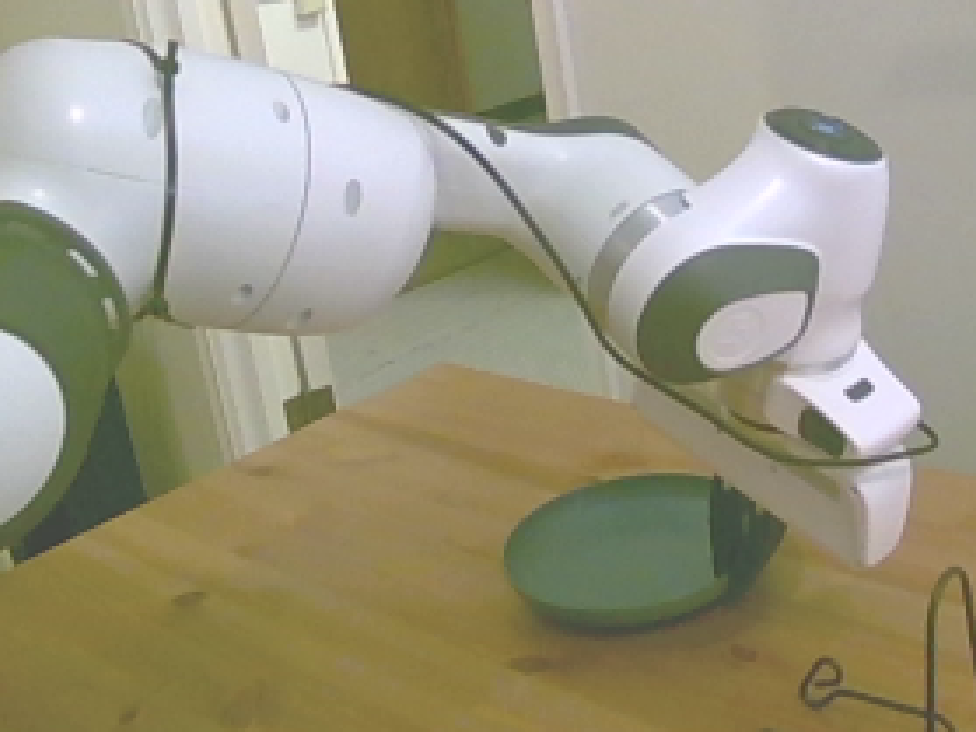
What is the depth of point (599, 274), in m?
0.713
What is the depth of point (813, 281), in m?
0.715
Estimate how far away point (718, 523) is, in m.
0.894
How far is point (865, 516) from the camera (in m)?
0.779
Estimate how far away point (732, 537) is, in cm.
88.8
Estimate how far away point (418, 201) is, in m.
0.556
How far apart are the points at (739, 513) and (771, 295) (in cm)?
23.5
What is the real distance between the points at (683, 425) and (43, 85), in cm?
50.3
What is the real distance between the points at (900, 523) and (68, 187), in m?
0.521
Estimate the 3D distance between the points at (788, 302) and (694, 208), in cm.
6.9
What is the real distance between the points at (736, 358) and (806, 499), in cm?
15.2
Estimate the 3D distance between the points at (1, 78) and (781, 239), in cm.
38.2
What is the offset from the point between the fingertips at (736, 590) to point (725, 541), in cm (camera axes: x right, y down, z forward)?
-0.9, -3.9, -2.5
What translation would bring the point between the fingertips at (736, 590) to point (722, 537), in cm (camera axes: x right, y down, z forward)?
-1.1, -4.1, -2.3
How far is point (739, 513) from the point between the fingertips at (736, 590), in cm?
7.3
